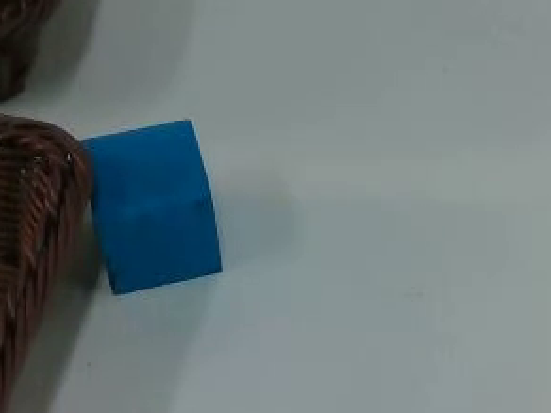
Judging by the image, how wide do you think the blue cube is?
(A) 5 cm
(B) 7 cm
A
What's the camera depth reading for the blue cube?
(A) 24 cm
(B) 47 cm
B
